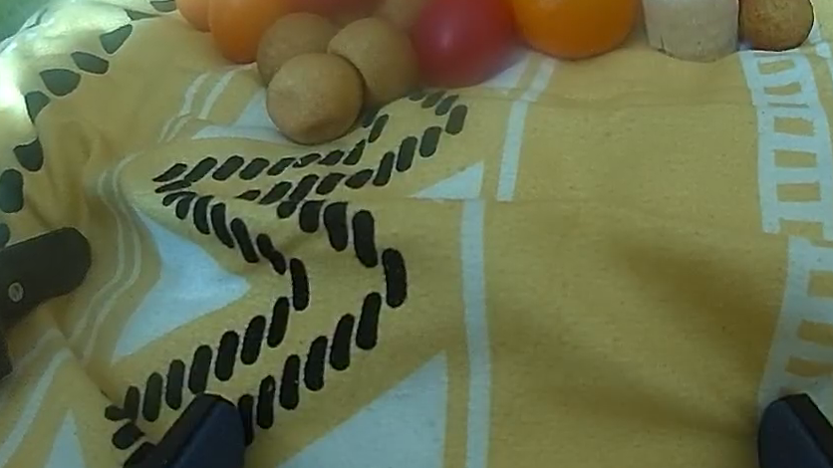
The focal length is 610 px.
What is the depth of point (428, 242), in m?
0.103
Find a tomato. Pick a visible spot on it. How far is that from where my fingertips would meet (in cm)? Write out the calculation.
Where the fingertips would meet: pixel (494, 408), depth ≈ 12.9 cm
Tomato: pixel (462, 32), depth ≈ 15.8 cm
Forward = object depth - fingertip depth = 15.8 - 12.9 = 2.9 cm
Right of the fingertips ≈ -0.8 cm
Down from the fingertips ≈ -9.2 cm
Distance = √(forward² + right² + down²) = √(2.9² + (-0.8)² + (-9.2)²) = 9.7 cm
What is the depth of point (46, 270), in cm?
12.9
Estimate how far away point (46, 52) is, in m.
0.190
